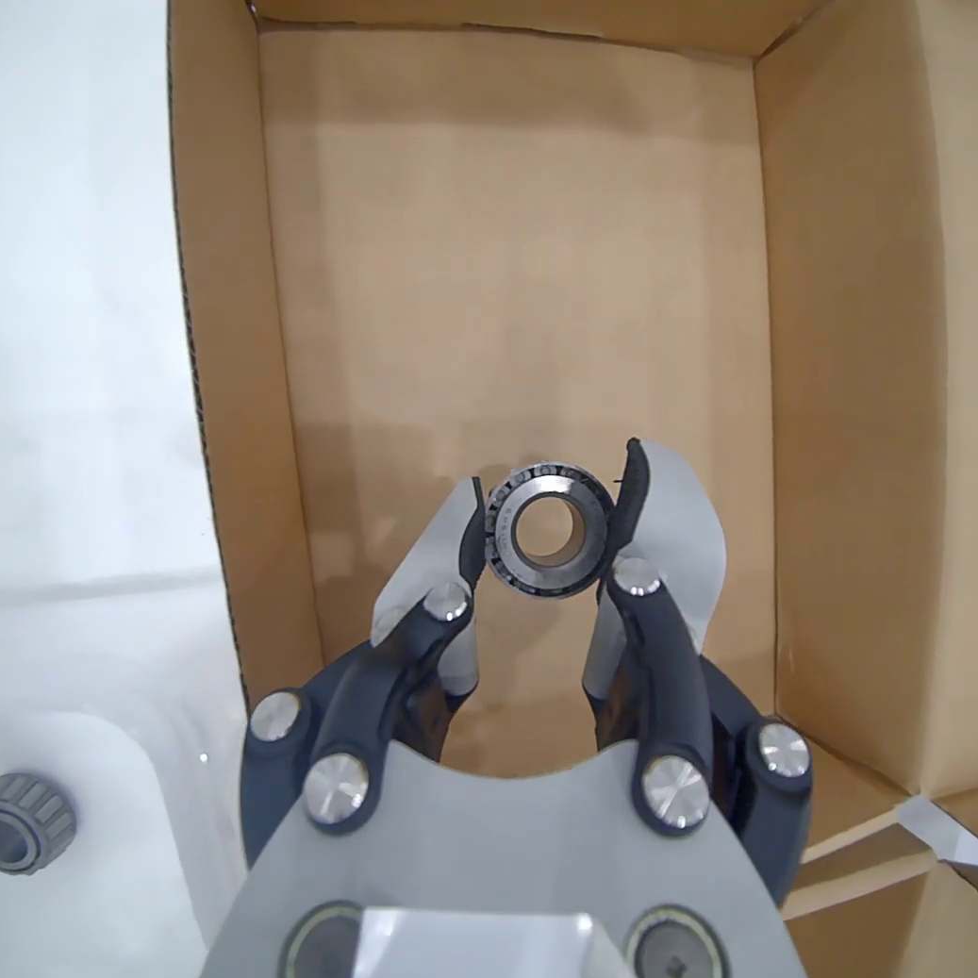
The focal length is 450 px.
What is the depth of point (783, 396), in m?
0.185
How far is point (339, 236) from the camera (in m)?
0.156
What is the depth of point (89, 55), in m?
0.137
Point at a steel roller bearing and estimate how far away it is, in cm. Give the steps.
Pixel: (572, 569)
Opposite edges: (539, 596), (555, 462)
Apparent size = √((555 − 539)² + (596 − 462)²) = 135 px
Actual size ≈ 3.6 cm
Distance from the camera = focal length × actual size ÷ apparent size = 450 × 3.6 ÷ 135 = 12.0 cm
